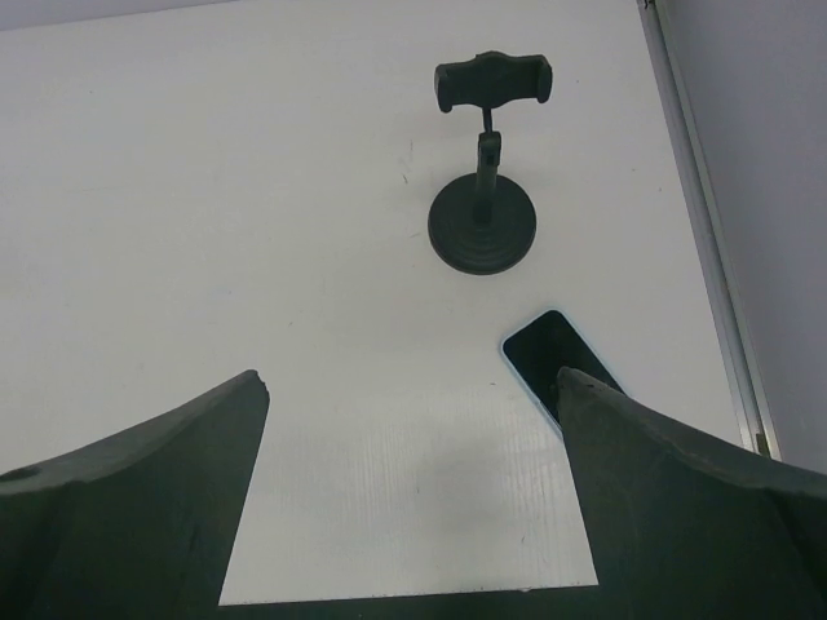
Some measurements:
The phone stand at (483,221) is located 38.5 cm from the end effector's fingertips.
